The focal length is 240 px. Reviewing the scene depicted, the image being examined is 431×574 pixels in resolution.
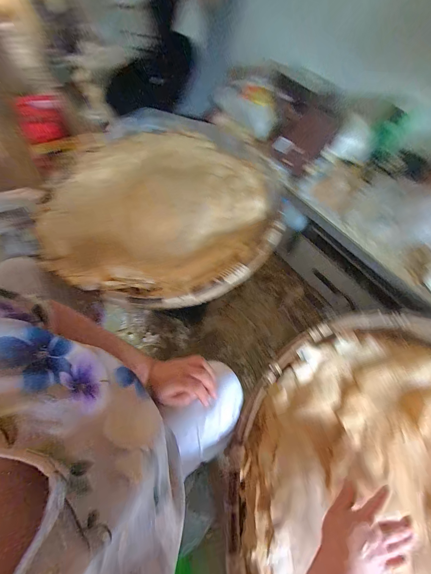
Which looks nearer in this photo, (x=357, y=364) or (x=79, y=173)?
(x=357, y=364)

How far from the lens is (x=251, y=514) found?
1.369 feet

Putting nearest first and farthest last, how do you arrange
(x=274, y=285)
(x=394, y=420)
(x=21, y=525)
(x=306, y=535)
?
1. (x=21, y=525)
2. (x=306, y=535)
3. (x=394, y=420)
4. (x=274, y=285)

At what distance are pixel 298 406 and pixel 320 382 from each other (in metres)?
0.070

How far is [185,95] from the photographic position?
3.058 feet

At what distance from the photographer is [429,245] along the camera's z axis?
597mm

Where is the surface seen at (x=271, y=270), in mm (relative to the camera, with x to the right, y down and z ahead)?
(258, -77, 1083)

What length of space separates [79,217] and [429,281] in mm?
956

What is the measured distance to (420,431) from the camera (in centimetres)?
47.9

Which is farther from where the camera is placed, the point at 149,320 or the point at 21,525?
the point at 149,320

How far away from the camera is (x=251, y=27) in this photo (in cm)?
77.2

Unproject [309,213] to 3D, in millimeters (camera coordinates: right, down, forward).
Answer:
(307, -240, 770)

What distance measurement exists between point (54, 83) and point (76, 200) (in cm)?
175.3

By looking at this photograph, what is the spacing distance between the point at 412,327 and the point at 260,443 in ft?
1.505

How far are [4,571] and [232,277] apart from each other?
18.49 inches

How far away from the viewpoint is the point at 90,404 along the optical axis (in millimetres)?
264

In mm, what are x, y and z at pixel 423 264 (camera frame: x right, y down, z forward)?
(535, -59, 608)

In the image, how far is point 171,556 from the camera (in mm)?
261

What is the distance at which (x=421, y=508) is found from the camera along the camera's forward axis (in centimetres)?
42.9

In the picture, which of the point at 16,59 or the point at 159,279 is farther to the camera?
the point at 16,59

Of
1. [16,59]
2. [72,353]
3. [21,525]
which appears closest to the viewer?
[21,525]

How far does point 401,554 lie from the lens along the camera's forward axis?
364 mm

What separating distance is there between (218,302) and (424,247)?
0.681 m
